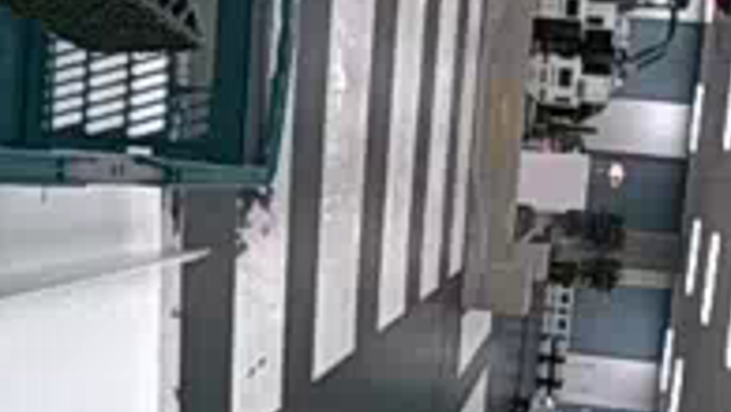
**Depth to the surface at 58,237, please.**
~0.58 meters

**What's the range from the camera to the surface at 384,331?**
~4.39 meters

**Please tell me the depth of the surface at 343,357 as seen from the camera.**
~3.71 meters

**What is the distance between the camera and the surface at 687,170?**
~13.61 meters

